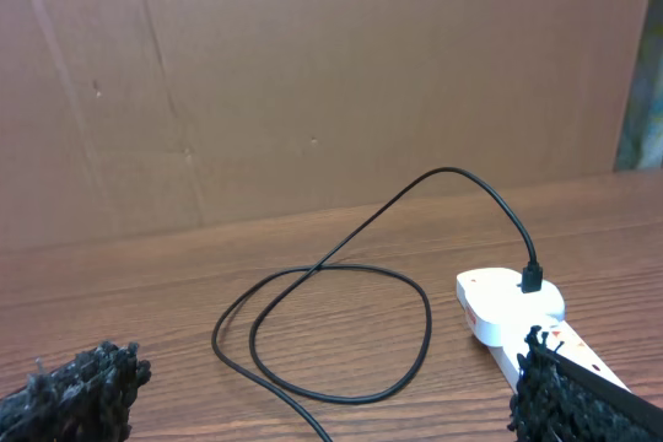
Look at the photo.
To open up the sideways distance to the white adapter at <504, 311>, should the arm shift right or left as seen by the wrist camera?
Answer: Left.
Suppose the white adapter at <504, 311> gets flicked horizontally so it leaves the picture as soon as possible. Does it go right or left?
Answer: Right.
